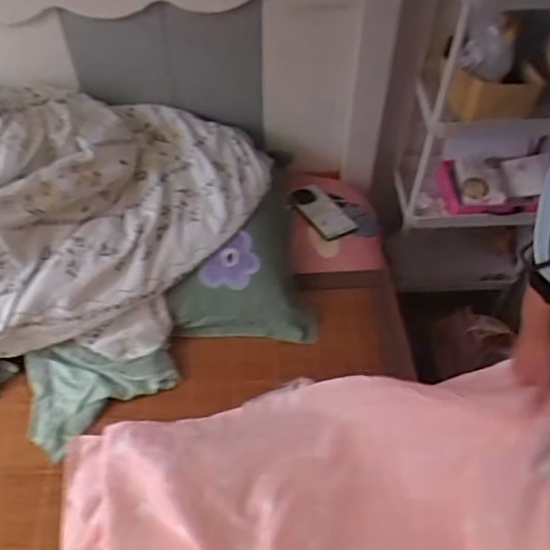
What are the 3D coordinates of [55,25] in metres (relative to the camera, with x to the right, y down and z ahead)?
(-0.354, -0.402, 0.936)

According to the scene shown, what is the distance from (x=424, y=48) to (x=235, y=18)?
35.9cm

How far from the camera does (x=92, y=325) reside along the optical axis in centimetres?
93.4

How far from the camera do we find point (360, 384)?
88.2cm

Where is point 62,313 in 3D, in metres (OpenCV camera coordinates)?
(-0.330, 0.059, 0.901)

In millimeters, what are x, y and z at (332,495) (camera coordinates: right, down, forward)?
(83, 318, 839)

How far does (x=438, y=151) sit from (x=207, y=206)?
0.547 meters

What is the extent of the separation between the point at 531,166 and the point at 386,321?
514mm

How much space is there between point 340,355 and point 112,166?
502 millimetres

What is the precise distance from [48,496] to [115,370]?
0.207 meters

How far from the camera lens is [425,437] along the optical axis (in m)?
0.850

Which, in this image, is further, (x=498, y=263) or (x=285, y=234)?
(x=498, y=263)

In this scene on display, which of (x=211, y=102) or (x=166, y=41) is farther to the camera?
(x=211, y=102)

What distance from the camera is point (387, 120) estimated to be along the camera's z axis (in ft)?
3.866

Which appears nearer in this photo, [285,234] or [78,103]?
[78,103]

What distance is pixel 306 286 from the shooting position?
1052mm

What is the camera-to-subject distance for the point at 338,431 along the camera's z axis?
2.974 feet

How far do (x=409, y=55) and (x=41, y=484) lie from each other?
3.157 feet

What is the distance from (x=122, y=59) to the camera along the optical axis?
3.398 feet

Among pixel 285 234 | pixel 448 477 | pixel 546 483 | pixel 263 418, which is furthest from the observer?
pixel 285 234

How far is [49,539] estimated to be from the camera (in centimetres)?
83.2

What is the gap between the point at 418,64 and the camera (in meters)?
1.105

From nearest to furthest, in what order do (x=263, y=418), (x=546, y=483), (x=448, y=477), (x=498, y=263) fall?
(x=546, y=483), (x=448, y=477), (x=263, y=418), (x=498, y=263)
